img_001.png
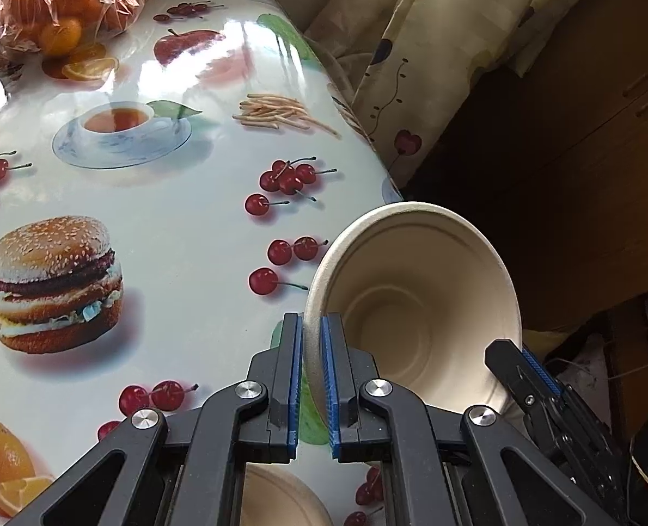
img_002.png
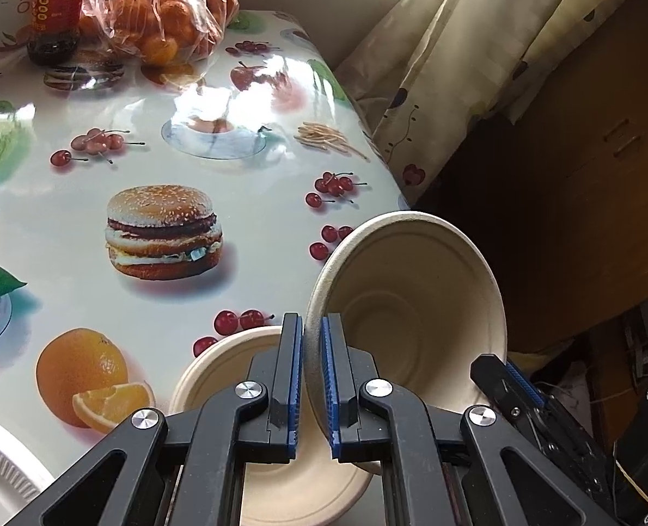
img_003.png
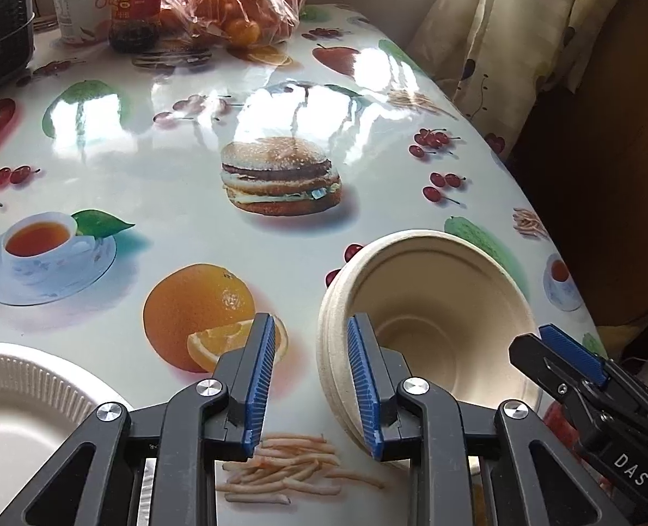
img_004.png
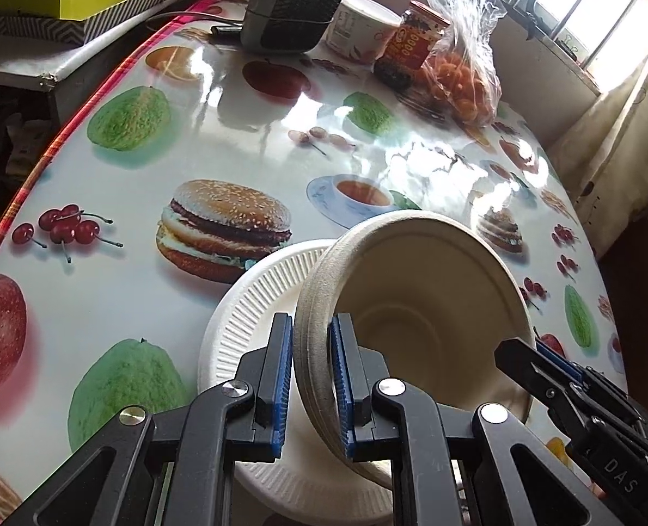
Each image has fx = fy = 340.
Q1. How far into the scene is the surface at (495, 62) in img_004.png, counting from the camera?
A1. 605 millimetres

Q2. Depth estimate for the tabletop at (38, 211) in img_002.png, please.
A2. 179 millimetres

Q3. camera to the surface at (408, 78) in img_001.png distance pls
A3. 403 millimetres

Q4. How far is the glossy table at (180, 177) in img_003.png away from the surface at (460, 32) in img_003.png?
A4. 683 millimetres

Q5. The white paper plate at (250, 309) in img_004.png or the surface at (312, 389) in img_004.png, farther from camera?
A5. The white paper plate at (250, 309) in img_004.png

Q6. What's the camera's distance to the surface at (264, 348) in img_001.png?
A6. 206 millimetres

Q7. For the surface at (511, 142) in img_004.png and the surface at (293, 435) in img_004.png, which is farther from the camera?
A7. The surface at (511, 142) in img_004.png

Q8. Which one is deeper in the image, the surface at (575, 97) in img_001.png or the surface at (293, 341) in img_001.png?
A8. The surface at (575, 97) in img_001.png

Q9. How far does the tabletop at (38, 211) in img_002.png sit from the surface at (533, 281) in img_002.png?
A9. 1045 millimetres

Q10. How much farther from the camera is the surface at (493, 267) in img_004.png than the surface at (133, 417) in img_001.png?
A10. 103 millimetres

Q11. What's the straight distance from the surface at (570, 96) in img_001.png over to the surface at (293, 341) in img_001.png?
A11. 868 millimetres

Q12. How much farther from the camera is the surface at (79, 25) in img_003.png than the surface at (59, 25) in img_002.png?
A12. 51 millimetres

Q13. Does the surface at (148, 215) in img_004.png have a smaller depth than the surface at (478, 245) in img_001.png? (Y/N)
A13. N

